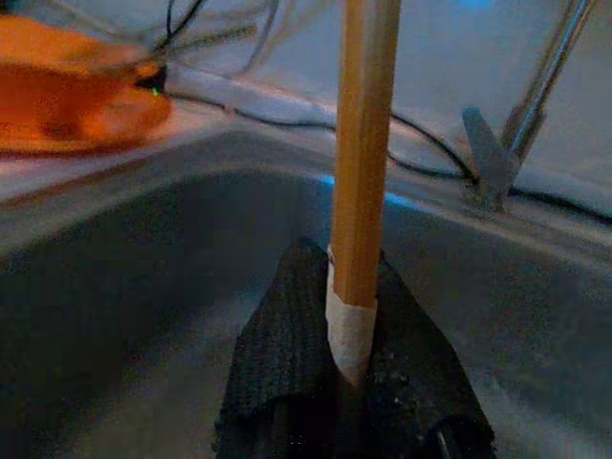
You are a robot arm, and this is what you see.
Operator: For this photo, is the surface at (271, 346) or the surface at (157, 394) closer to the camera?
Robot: the surface at (271, 346)
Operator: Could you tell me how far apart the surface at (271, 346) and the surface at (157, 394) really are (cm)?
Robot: around 27 cm
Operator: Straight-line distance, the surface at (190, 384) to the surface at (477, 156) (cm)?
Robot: around 30 cm
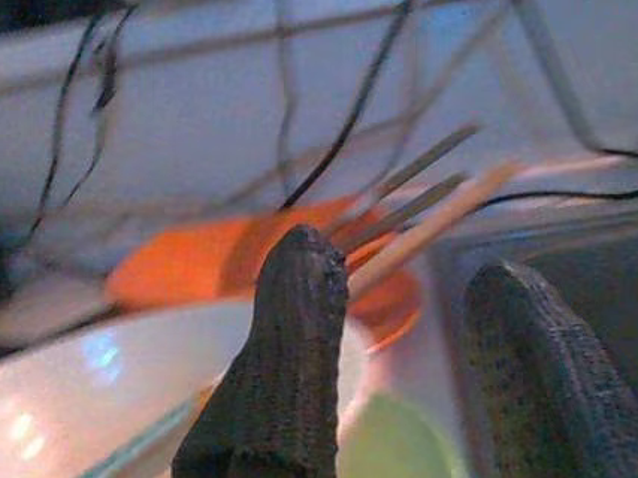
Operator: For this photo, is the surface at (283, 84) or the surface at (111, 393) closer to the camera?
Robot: the surface at (111, 393)
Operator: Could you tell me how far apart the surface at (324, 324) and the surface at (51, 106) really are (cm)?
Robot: around 56 cm
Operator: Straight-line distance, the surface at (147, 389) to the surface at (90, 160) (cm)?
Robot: around 39 cm
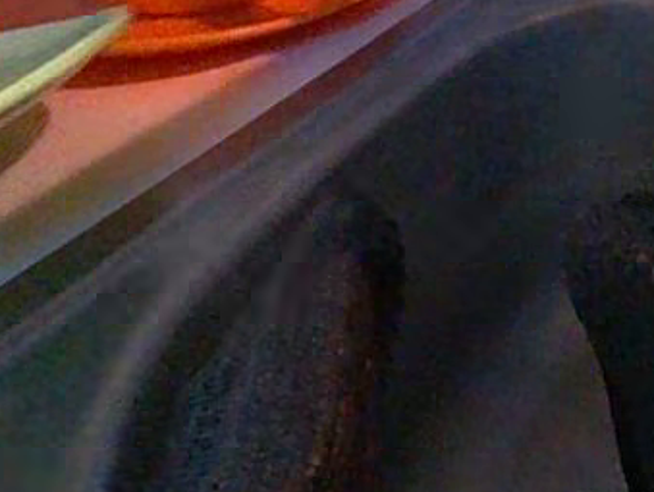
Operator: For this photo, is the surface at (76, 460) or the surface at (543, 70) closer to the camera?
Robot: the surface at (76, 460)
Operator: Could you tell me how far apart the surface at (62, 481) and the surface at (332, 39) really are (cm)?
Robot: around 21 cm
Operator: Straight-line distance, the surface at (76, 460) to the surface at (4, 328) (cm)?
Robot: around 4 cm
